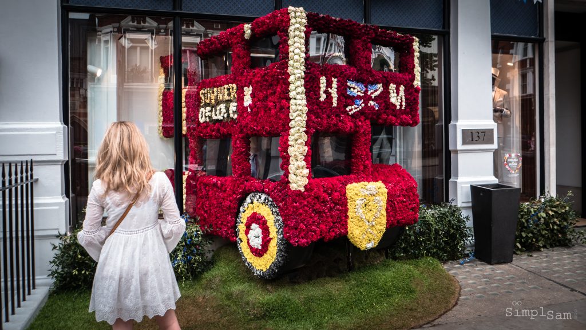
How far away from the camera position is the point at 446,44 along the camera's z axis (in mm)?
6387

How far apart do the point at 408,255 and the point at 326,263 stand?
4.20 feet

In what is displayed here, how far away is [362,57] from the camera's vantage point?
464cm

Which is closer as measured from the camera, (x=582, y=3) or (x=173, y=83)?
(x=173, y=83)

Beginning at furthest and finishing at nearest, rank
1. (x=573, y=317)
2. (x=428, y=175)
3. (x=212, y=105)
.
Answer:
(x=428, y=175), (x=212, y=105), (x=573, y=317)

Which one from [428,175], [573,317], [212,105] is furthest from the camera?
[428,175]

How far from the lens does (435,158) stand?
6.46 meters

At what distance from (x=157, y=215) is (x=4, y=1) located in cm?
361

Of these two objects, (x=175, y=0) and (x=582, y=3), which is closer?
(x=175, y=0)

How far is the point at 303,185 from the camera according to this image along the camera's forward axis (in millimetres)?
4078

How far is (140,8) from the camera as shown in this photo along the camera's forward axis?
17.3 feet

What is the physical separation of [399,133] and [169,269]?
4289mm

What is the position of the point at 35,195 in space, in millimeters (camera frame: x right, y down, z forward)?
(-2872, 341, 4754)

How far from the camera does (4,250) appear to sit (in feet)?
11.2

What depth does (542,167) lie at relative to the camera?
7000mm

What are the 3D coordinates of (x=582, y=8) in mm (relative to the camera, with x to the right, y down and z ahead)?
(5297, -2850, 7797)

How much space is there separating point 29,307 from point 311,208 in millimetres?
2786

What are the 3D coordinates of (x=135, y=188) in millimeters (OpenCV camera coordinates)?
(-1007, 148, 2725)

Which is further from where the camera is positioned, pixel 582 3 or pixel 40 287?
pixel 582 3

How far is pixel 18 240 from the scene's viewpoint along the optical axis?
3.84 metres

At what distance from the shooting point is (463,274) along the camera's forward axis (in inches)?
205

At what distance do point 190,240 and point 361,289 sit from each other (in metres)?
1.95

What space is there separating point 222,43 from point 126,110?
1515mm
